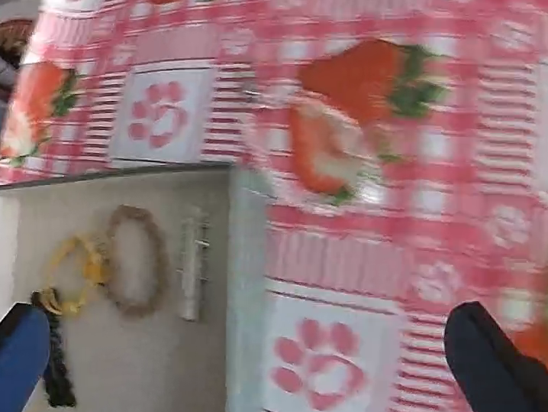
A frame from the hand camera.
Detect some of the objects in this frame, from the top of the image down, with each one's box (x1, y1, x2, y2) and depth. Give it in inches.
brown beaded bracelet: [102, 205, 168, 317], 10.7 in
yellow bracelet: [39, 235, 108, 316], 10.8 in
black hair clip: [31, 288, 77, 408], 10.7 in

